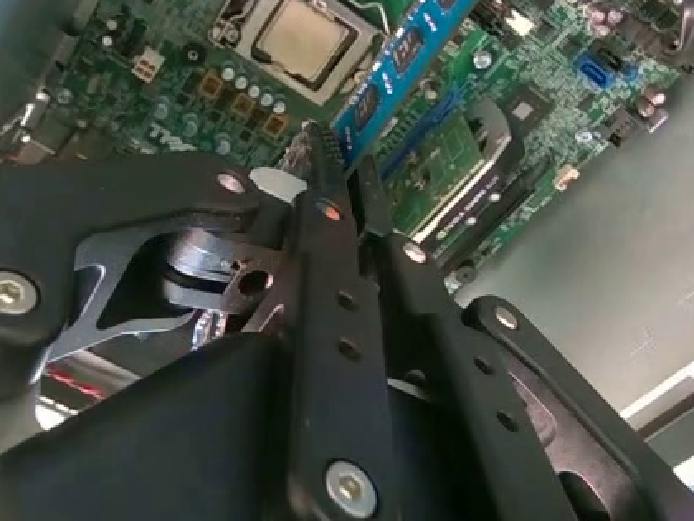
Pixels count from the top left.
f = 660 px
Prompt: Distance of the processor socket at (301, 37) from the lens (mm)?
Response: ~295 mm

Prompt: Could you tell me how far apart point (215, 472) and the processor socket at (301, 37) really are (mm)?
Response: ~258 mm

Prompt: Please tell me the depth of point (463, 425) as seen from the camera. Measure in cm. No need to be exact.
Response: ~9 cm

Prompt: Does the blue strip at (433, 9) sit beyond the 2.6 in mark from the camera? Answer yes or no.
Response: Yes

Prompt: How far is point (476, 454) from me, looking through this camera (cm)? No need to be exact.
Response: ~8 cm

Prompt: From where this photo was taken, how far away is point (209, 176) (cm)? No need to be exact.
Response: ~11 cm

